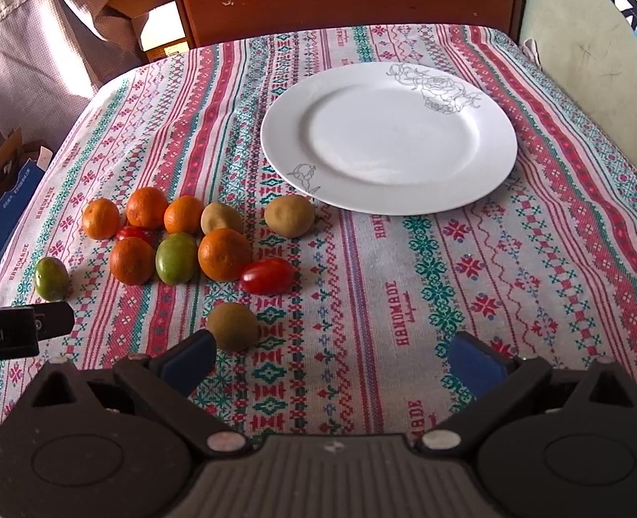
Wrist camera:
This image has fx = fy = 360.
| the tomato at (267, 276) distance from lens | 20.1 cm |
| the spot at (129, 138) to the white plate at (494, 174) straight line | 34.7 cm |
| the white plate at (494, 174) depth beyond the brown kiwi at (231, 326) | 5.1 cm |
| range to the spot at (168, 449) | 5.3 cm |
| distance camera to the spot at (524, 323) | 17.6 cm |
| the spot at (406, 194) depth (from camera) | 23.2 cm |
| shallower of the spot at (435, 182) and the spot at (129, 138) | the spot at (435, 182) |
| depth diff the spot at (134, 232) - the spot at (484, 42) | -14.1 cm |
